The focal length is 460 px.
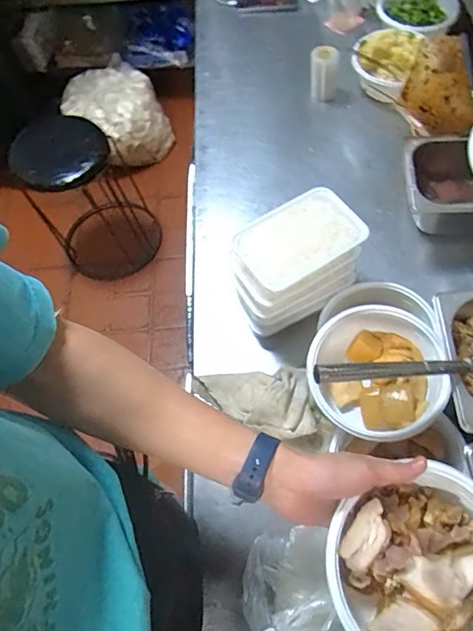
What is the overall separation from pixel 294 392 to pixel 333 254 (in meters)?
0.191

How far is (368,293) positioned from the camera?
662 mm

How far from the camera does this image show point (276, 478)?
0.390m

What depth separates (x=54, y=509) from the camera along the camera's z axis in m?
0.323

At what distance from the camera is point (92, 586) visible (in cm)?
34.2

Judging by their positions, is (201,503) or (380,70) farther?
(380,70)

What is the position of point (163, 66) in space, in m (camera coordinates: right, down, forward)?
(-0.283, -1.036, 2.020)

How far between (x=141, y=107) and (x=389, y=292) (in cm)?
155.0

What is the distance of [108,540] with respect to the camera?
14.43 inches

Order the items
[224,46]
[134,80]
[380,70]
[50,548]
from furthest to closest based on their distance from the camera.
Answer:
[134,80] → [224,46] → [380,70] → [50,548]

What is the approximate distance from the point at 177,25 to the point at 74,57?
0.440 m

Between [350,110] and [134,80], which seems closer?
[350,110]

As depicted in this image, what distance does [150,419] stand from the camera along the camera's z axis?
0.398 m

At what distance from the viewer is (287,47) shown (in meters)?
1.090

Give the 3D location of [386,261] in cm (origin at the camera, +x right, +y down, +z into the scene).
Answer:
(24.8, -8.7, 71.8)

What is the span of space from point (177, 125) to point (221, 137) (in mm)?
1294

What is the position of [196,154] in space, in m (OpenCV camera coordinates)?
(-0.069, -0.310, 0.920)

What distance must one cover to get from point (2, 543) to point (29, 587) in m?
0.038

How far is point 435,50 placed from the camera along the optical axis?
2.429 feet

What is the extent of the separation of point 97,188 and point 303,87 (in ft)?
3.107

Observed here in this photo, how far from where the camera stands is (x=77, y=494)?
0.348 metres

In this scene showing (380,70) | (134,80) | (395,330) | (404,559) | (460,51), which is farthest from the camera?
(134,80)
